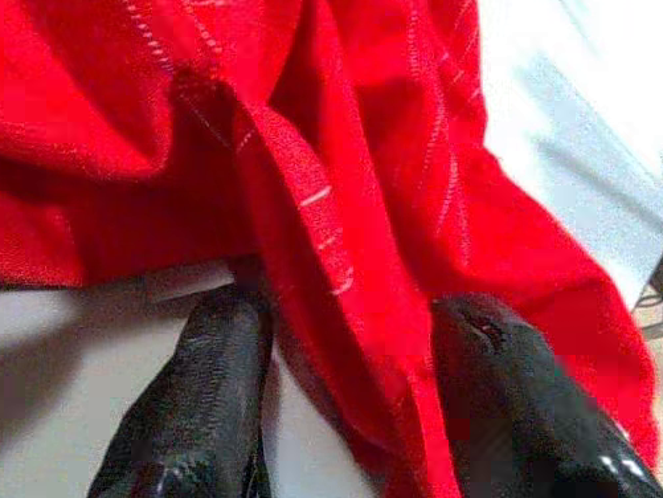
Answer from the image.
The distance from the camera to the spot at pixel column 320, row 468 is 11.3 cm.
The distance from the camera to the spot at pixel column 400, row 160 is 13.4 cm.
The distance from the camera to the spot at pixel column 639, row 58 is 29.5 cm.
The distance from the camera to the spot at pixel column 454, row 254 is 13.8 cm.
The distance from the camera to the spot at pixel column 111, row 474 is 5.8 cm.
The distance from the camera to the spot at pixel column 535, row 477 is 6.1 cm.
